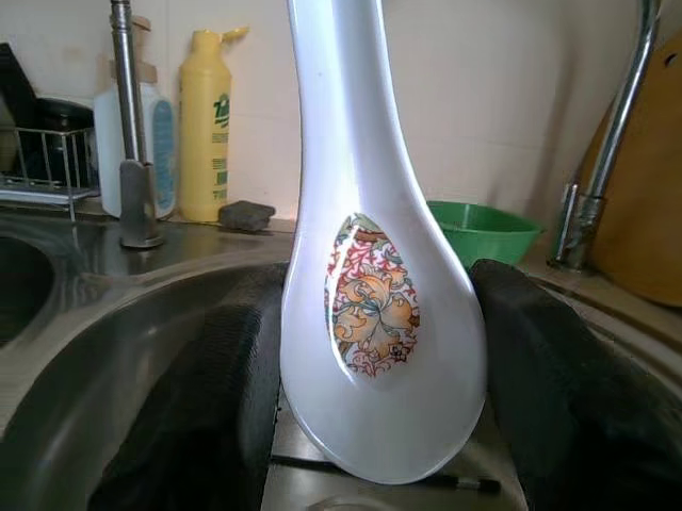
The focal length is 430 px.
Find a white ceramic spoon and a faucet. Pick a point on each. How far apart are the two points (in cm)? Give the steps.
White ceramic spoon: at (385, 343), depth ≈ 10.3 cm
Faucet: at (139, 207), depth ≈ 35.2 cm
Difference across the image ≈ 18.5 cm
Depth difference = 35.2 - 10.3 = 24.9 cm
Distance = √(difference across the image² + depth difference²) = √(18.5² + 24.9²) = 31.0 cm
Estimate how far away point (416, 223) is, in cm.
9.8
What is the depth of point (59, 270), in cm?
34.0
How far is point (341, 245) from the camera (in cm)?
10.4
